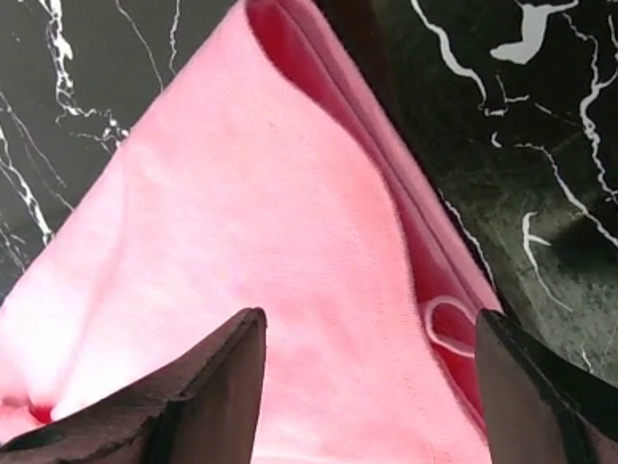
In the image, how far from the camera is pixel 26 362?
472mm

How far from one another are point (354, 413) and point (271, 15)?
128mm

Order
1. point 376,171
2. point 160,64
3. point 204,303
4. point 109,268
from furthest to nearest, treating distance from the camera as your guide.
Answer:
point 109,268 → point 204,303 → point 160,64 → point 376,171

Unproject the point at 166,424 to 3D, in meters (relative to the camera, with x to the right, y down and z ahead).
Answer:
(-0.019, 0.025, 0.084)

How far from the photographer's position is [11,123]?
333mm

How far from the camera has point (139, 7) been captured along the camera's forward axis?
0.219m

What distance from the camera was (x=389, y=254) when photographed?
16.9 cm

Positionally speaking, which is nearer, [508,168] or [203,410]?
[203,410]

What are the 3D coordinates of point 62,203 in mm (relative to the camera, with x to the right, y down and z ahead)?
(-124, -14, 331)

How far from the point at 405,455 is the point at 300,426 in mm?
52

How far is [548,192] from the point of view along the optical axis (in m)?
0.141

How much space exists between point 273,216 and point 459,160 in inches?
2.80

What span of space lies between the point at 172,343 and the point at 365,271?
5.99 inches

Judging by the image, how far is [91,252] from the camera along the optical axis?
30.9 cm

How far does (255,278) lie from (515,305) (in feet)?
0.332

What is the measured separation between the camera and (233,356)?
11.7 centimetres

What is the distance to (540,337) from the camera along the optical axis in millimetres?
160

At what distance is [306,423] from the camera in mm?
233

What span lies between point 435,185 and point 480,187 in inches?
0.52

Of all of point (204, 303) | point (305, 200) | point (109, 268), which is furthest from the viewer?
point (109, 268)

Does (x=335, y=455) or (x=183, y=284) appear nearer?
(x=335, y=455)

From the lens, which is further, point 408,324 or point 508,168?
point 408,324

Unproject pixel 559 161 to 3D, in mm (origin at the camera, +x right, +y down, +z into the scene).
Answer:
(57, -16, 137)
